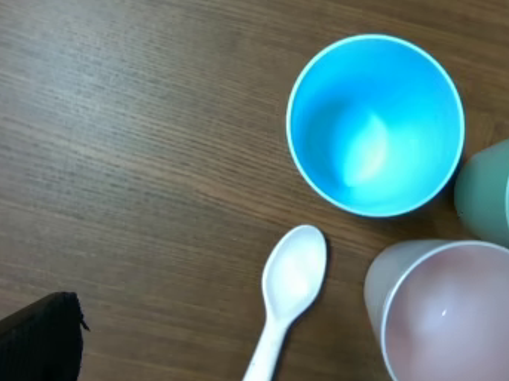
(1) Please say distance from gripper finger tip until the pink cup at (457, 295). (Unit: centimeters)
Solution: Approximately 18.3 cm
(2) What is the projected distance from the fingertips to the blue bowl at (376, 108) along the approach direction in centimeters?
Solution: Approximately 19.0 cm
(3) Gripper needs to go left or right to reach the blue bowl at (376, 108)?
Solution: Right
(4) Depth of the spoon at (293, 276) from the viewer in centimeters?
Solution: Approximately 26.8 cm
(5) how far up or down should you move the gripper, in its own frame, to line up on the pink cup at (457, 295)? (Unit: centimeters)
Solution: Down by 11.1 cm
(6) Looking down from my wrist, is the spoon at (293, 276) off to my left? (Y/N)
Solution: Y
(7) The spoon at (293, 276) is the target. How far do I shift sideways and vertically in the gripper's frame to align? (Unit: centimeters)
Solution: Left by 1.2 cm; down by 11.1 cm
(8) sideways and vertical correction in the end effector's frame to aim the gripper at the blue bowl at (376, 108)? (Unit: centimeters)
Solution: Right by 3.6 cm; down by 3.1 cm
